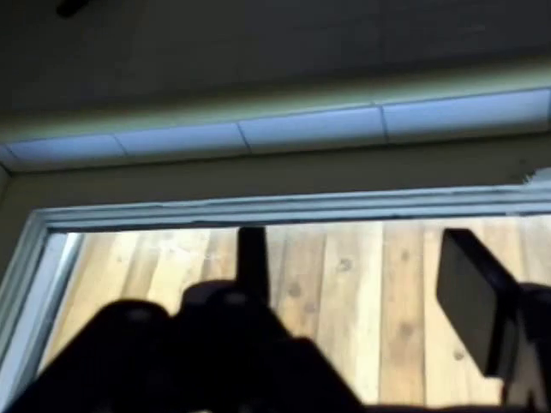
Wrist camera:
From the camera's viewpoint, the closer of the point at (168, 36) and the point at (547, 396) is the point at (547, 396).
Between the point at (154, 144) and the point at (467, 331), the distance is 0.377 meters.
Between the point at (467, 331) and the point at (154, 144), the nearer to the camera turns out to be the point at (467, 331).
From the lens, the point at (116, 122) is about 0.483 meters away.
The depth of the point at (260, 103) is 0.449 meters.
